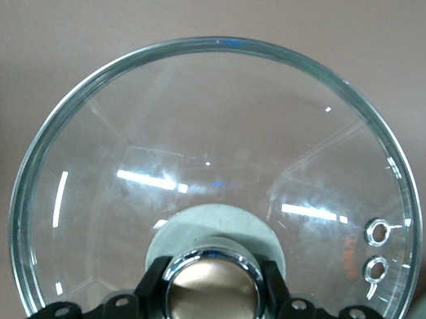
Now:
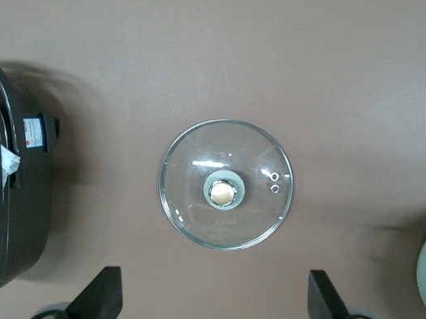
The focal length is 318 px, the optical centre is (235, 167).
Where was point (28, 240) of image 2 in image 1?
out of view
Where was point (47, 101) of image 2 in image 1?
out of view
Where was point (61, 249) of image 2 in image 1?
out of view
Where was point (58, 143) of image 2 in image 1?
out of view
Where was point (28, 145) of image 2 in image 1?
out of view
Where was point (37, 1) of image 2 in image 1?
out of view
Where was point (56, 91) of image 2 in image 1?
out of view
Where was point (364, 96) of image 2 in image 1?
hidden
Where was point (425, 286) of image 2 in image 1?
out of view
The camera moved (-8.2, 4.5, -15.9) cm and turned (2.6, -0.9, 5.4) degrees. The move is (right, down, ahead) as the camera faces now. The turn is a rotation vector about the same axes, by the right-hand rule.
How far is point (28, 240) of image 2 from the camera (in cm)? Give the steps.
In image 1: out of view, so can't triangulate
Depth ~ 50.9 cm
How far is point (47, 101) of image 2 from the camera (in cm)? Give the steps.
In image 1: out of view, so can't triangulate
Depth ~ 56.9 cm
